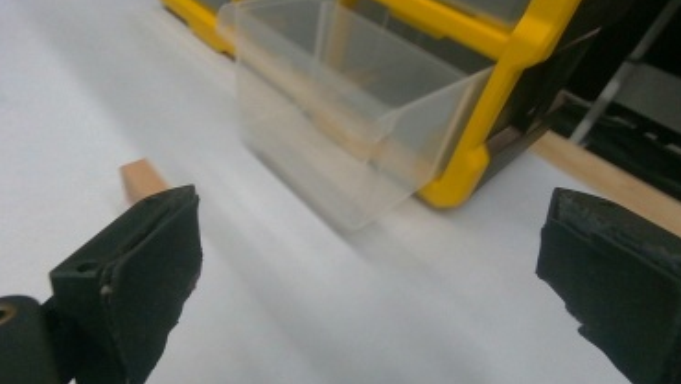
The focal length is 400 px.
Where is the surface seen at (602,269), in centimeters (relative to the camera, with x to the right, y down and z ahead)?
(4.7, 1.4, 7.4)

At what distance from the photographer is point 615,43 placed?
4.388 ft

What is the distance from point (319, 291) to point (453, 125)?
11.3cm

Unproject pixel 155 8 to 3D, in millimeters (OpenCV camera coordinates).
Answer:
(-202, -201, 425)

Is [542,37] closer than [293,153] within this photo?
Yes

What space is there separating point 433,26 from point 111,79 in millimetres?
254

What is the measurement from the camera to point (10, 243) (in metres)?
0.196

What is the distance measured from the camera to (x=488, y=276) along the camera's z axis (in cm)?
24.2

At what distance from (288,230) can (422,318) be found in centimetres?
9.0

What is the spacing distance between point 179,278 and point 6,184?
0.714 feet

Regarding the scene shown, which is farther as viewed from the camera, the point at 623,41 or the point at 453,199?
the point at 623,41

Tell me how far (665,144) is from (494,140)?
156.4 cm

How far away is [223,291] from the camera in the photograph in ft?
0.659

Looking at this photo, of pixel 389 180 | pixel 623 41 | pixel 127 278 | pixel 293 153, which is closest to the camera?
pixel 127 278

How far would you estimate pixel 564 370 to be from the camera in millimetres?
207

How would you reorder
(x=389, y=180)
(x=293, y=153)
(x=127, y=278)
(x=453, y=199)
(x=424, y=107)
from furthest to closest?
(x=453, y=199) → (x=293, y=153) → (x=389, y=180) → (x=424, y=107) → (x=127, y=278)

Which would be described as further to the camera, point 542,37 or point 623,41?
point 623,41

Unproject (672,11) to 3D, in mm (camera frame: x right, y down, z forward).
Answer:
(993, -540, 1210)

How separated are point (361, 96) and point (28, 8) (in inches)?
15.70

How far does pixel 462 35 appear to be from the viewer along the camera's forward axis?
213 mm

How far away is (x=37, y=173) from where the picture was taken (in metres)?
0.232

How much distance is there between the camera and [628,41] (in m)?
1.315

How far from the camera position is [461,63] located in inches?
8.92
